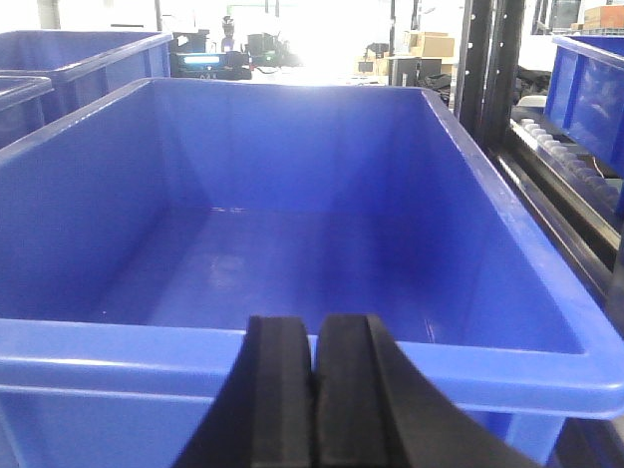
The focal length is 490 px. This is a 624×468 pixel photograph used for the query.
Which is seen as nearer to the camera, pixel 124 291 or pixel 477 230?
pixel 477 230

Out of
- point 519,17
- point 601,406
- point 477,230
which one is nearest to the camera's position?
point 601,406

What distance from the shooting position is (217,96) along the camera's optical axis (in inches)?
23.72

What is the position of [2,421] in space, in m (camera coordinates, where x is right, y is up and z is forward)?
(-0.127, -0.077, 0.207)

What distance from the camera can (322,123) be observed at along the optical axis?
616mm

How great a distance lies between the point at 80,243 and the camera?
1.431ft

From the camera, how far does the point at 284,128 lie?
62.0cm

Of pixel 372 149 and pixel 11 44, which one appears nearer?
pixel 372 149

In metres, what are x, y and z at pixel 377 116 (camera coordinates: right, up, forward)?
(0.081, 0.147, 0.609)

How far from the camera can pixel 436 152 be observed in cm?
47.8

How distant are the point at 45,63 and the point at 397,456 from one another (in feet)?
3.839

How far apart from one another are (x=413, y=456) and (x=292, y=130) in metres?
0.579

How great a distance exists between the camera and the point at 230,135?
62.5 centimetres

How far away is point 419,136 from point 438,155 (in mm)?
113

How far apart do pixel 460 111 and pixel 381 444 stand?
3.108ft

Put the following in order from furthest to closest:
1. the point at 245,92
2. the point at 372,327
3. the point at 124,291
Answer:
the point at 245,92 > the point at 124,291 > the point at 372,327

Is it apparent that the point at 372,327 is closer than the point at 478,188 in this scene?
Yes

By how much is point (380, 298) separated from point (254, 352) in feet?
1.338

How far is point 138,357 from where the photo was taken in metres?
0.183

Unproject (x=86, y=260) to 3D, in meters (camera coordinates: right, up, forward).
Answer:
(-0.203, -0.024, 0.448)

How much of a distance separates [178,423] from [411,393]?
15.2cm

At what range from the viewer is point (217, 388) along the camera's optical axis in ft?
0.599

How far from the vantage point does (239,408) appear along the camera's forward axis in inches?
3.17
